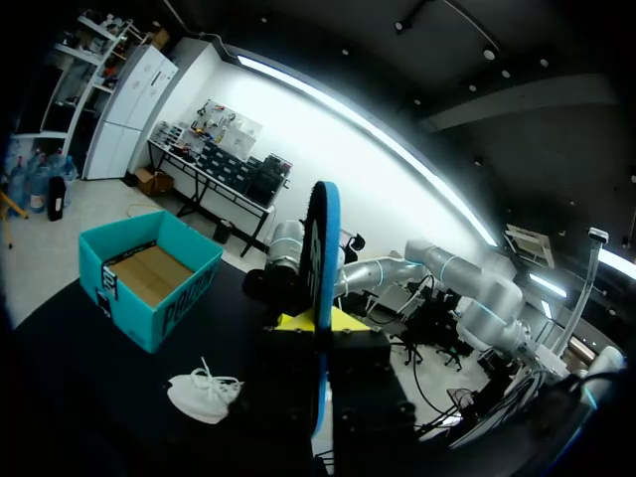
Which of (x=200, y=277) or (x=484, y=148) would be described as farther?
(x=484, y=148)

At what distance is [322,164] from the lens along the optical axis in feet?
10.104

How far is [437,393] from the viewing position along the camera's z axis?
76.84 inches

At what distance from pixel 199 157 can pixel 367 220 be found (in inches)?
109.48

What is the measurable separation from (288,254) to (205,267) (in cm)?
24.8

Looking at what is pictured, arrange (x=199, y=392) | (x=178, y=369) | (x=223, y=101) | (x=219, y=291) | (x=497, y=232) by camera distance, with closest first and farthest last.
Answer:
(x=199, y=392)
(x=178, y=369)
(x=219, y=291)
(x=223, y=101)
(x=497, y=232)

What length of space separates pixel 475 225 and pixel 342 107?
11.126ft

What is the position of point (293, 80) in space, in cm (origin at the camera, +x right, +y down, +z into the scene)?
(-39.4, -217.5, 238.1)

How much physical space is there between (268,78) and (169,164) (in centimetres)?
229.8

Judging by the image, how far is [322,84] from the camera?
2383 mm

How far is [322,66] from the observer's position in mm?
2499

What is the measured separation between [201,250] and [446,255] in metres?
0.784

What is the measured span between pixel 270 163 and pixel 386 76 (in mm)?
2257

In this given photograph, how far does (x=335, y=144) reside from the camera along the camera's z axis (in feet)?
9.986

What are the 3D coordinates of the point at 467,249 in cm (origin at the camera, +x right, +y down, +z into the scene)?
(318.0, 34.5, 375.4)

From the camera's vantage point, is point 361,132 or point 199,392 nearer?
point 199,392

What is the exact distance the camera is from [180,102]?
248.2cm

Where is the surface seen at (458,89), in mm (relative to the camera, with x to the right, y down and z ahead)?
(1762, -1852, 1768)

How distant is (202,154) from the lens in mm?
2480

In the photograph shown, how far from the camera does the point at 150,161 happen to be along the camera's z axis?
2.594 metres

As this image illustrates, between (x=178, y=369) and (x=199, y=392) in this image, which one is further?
(x=178, y=369)

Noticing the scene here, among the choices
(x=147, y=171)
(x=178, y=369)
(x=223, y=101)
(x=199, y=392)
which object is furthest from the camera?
(x=223, y=101)

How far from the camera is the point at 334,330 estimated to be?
0.085m
